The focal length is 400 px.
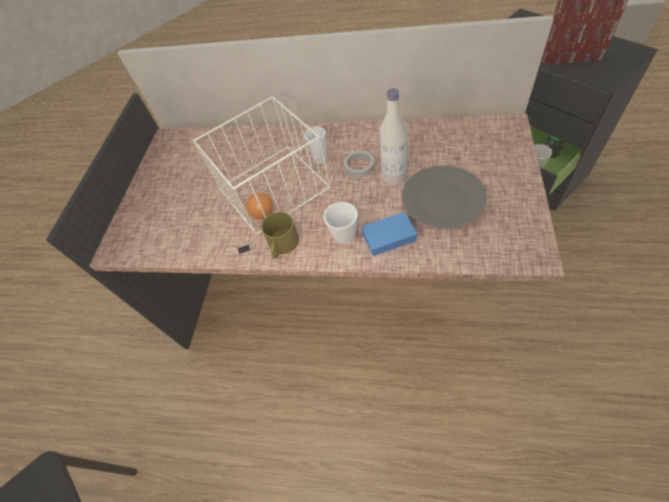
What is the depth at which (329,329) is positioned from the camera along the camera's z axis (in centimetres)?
177.4

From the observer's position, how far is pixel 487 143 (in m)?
1.286

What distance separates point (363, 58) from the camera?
4.241ft

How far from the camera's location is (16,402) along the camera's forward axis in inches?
70.28

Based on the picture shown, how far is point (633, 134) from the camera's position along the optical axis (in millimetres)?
2149

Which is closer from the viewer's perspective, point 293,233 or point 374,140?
point 293,233

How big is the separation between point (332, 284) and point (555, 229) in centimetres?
108.1

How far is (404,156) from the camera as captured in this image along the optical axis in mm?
1163

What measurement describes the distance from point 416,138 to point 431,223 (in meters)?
0.371

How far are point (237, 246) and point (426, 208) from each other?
56.6 centimetres

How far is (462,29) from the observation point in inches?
46.63

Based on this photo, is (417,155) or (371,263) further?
(417,155)

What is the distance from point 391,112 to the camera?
3.443 ft

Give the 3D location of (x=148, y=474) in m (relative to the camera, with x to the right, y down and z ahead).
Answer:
(-0.715, 0.859, 1.547)

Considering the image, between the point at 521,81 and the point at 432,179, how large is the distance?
1.496ft

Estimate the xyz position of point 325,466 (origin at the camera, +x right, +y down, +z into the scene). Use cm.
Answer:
(-3.2, 79.1, 148.0)

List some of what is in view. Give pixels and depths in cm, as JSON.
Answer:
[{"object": "cup", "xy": [317, 144], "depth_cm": 126.0}, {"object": "box", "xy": [389, 233], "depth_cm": 110.1}, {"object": "plate", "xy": [444, 197], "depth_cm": 118.6}]

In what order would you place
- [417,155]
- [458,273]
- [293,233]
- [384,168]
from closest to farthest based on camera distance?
[458,273] → [293,233] → [384,168] → [417,155]
